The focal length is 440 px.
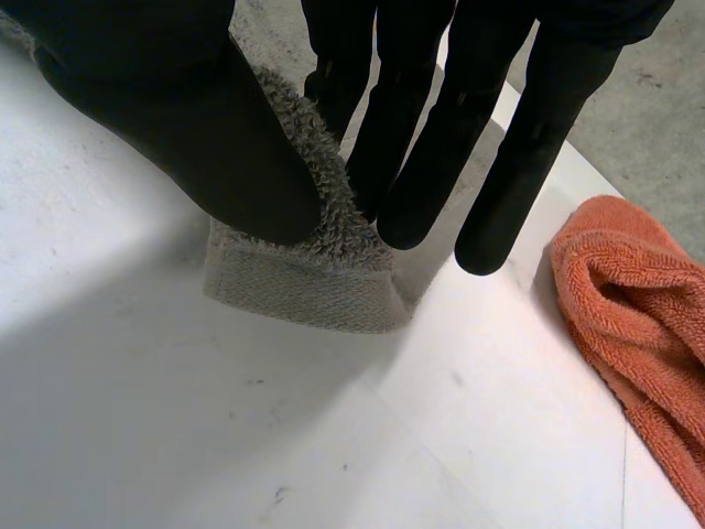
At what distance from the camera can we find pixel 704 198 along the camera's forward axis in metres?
0.53

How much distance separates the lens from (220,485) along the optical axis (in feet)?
0.39

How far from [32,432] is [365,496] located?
0.10 meters

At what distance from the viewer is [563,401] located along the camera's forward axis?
0.23 meters

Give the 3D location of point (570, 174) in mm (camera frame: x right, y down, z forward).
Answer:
(247, -96, 481)

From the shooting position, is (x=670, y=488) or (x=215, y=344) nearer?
(x=215, y=344)

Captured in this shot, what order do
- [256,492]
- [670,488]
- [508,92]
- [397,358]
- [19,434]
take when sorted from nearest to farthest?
[19,434] → [256,492] → [397,358] → [670,488] → [508,92]

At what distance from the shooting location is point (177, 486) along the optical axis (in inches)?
4.43

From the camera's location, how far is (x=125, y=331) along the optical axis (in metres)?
0.13

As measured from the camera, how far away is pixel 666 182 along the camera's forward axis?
1.786ft

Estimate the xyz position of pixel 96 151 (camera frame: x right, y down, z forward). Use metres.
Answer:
(-0.092, -0.040, 0.158)

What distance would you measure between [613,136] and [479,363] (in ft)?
1.61

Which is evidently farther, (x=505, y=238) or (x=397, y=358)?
(x=397, y=358)

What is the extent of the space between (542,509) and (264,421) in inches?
4.92

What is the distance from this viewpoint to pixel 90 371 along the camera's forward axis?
11.7 centimetres

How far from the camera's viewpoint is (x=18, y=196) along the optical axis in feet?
0.43

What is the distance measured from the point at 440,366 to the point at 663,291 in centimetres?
13.7
